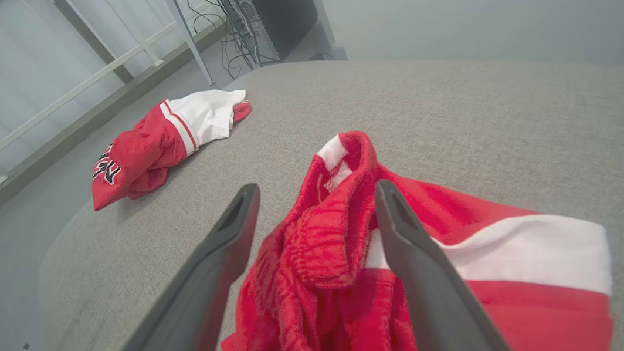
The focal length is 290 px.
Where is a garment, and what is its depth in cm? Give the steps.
Location: (187, 121)
Edges: (92, 193), (232, 91)
Span in pixels = √((232 − 92)² + (193 − 91)²) = 173 px
Real span ≈ 20.5 cm
Depth = focal length × real span ÷ span in pixels = 290 × 20.5 ÷ 173 = 34.4 cm
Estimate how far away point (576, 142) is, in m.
0.184
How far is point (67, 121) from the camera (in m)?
1.401
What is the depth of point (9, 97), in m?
1.222
